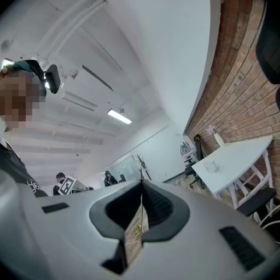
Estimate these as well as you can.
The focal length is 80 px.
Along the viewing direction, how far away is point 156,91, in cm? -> 251.0 cm.
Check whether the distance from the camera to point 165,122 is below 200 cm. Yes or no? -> No.
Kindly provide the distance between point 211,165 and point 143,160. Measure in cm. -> 350.9 cm.
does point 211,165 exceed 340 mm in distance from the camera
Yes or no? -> Yes.
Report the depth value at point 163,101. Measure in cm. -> 260.0 cm.
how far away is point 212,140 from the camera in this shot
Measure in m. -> 1.255 m.
